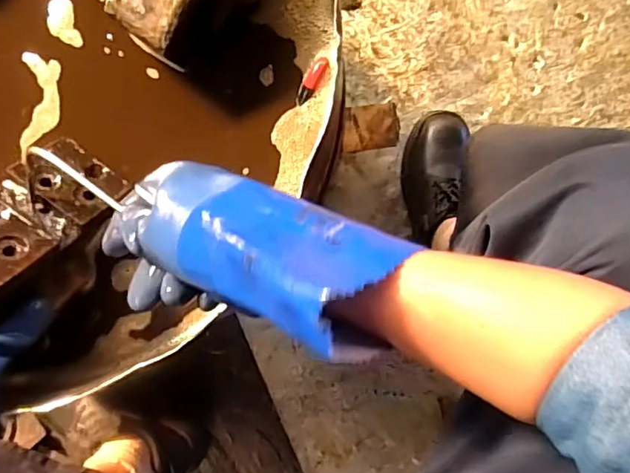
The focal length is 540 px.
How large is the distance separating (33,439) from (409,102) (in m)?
0.70

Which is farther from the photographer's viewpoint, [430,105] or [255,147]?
[430,105]

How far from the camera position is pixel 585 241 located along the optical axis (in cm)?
28.8

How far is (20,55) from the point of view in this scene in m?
0.48

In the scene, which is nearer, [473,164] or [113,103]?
[113,103]

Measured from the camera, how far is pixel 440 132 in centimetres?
70.8

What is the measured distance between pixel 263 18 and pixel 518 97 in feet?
1.39

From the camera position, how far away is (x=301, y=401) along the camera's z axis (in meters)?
0.76

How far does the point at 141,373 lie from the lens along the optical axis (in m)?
0.72

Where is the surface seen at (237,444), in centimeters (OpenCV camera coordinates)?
(-10.9, 29.7, 76.1)

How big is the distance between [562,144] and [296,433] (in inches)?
21.13

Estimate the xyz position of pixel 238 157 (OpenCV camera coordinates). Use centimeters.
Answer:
(-6.6, -6.9, 47.7)

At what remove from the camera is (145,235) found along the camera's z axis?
0.32 meters

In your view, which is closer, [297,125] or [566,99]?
[297,125]

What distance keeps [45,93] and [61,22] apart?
0.06m

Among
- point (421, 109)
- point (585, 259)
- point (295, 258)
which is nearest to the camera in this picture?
point (295, 258)

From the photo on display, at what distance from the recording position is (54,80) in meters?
0.48

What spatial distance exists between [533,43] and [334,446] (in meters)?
0.63

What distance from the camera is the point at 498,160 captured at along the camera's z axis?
485mm

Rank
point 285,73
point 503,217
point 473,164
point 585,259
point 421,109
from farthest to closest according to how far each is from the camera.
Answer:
point 421,109
point 473,164
point 285,73
point 503,217
point 585,259

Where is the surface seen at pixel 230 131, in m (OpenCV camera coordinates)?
(-0.073, -0.091, 0.479)

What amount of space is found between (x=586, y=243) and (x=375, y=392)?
20.17 inches

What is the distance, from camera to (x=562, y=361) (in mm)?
239
